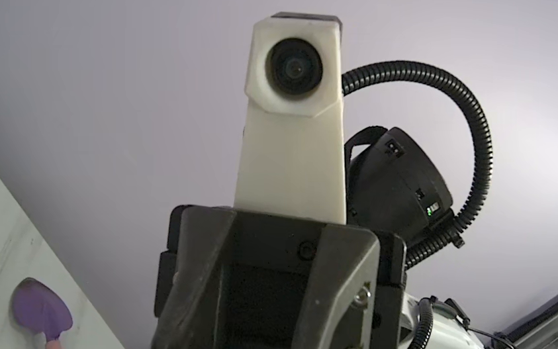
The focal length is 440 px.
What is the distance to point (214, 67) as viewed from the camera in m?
0.74

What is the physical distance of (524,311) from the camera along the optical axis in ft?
2.53

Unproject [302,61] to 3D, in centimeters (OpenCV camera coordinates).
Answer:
(0.9, -4.1, 17.5)

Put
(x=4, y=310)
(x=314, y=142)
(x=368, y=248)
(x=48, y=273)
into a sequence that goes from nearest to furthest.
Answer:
(x=368, y=248)
(x=314, y=142)
(x=4, y=310)
(x=48, y=273)

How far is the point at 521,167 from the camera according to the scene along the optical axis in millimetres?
747

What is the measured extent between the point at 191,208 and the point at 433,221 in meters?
0.15

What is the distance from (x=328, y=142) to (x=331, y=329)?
7.7cm

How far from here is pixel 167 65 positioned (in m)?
0.74

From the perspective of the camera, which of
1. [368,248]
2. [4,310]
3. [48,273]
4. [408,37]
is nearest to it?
[368,248]

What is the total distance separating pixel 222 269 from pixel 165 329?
4.5cm

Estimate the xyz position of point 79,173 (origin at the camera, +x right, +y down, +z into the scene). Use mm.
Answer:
(-337, 0, 751)

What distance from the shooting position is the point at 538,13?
2.371 feet

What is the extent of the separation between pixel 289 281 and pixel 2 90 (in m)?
0.74

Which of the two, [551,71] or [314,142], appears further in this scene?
[551,71]

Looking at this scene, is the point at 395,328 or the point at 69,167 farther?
the point at 69,167

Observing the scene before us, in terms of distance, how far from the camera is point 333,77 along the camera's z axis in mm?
174

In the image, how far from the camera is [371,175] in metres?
0.26

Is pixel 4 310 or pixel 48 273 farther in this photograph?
pixel 48 273

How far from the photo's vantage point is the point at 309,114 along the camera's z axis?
17.9 centimetres

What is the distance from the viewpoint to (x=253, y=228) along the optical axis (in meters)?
0.18

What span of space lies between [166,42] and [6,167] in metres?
0.34

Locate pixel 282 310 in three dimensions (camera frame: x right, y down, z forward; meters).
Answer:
(0.002, 0.053, 0.183)
